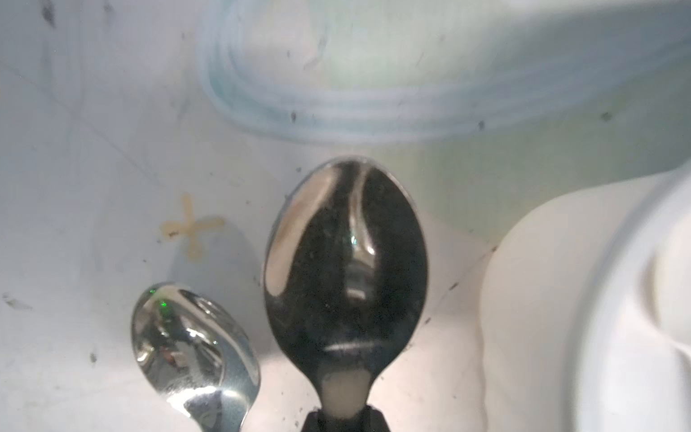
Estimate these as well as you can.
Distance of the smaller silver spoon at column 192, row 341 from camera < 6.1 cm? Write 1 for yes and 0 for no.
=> 0
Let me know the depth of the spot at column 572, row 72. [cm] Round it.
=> 12 cm from the camera.
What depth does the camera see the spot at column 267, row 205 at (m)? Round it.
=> That's 0.12 m.
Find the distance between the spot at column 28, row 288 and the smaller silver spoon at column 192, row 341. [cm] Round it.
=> About 7 cm, straight-line.
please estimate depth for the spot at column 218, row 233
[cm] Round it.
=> 12 cm.
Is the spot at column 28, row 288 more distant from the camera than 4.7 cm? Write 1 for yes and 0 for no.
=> 1
